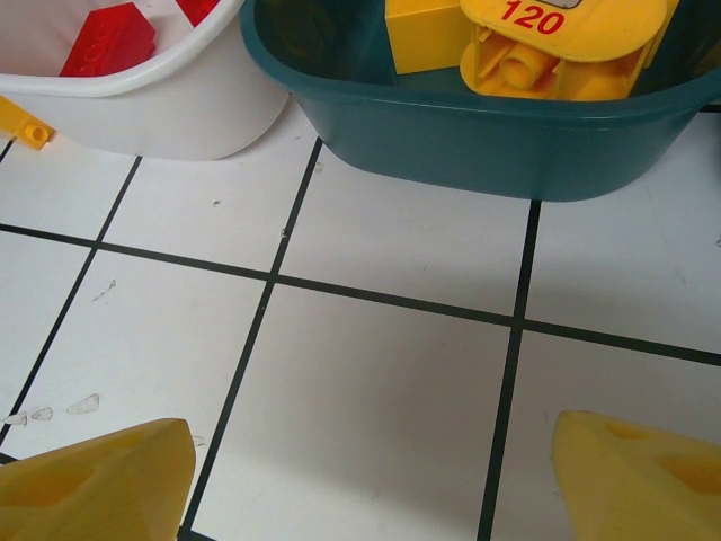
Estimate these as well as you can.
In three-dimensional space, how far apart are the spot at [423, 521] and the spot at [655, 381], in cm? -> approx 8.7 cm
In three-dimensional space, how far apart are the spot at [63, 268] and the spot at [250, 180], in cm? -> approx 10.4 cm
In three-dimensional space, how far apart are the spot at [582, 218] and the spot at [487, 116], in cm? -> approx 7.3 cm
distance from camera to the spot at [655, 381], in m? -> Estimated at 0.142 m.
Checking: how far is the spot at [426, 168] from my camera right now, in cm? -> Around 16.5 cm.
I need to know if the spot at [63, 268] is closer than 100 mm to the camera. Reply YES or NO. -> NO.
